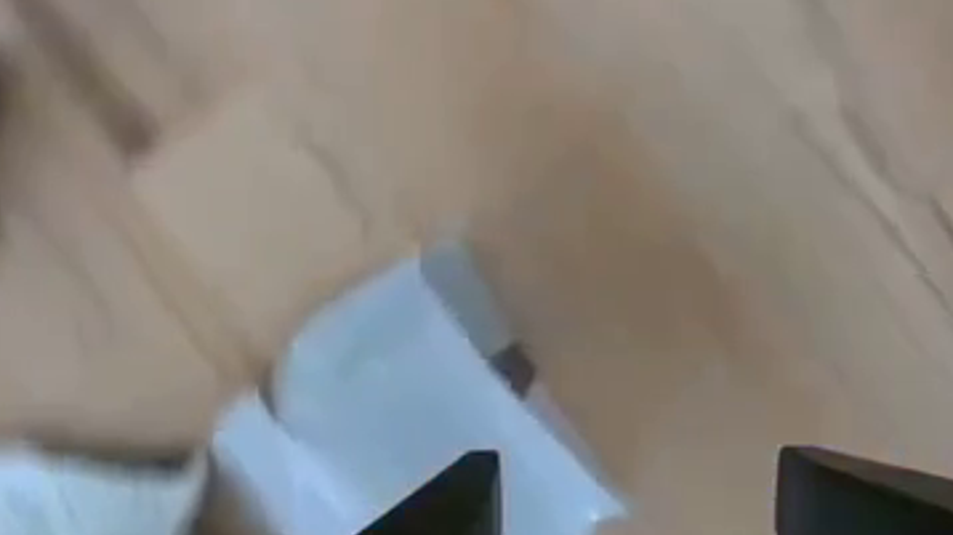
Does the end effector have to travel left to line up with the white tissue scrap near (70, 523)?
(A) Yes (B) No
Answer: A
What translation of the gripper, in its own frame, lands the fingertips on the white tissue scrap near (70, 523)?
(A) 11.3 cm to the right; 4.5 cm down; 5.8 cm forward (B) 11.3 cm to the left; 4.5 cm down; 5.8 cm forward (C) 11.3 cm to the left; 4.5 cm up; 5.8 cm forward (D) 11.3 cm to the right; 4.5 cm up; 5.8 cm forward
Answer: B
